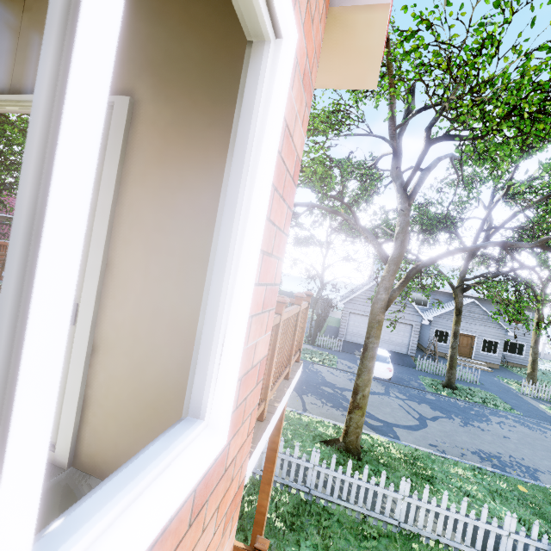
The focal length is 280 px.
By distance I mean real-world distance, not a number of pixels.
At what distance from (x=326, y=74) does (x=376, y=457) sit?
10332mm

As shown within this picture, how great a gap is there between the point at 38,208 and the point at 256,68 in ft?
2.55

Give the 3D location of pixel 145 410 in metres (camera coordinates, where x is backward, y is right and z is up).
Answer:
(-1.48, -0.70, -0.72)

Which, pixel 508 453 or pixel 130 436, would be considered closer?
pixel 130 436

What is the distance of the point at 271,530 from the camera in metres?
5.47

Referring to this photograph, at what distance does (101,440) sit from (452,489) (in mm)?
10170

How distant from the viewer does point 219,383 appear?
0.86 meters

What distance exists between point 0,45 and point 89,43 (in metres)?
2.57

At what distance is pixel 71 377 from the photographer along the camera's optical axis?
5.15 ft

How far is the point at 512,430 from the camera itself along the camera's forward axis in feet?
42.3

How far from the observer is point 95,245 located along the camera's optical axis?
5.12 ft

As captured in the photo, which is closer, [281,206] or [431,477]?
[281,206]

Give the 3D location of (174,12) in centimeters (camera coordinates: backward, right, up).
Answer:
(-152, -56, 145)

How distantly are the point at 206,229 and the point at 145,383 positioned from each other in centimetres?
89

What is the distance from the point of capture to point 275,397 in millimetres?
2926

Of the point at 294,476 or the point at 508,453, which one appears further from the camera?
the point at 508,453

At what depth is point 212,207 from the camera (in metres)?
1.42

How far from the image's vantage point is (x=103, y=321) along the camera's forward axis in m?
1.57

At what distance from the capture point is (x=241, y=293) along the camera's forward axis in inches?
34.2

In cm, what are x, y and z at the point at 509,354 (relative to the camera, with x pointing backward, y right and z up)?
(-2703, 2293, -773)

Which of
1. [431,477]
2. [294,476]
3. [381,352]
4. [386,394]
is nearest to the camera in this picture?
[294,476]

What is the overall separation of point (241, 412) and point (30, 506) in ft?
2.87

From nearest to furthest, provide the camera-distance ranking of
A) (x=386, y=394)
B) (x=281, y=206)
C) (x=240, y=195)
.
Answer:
(x=240, y=195)
(x=281, y=206)
(x=386, y=394)
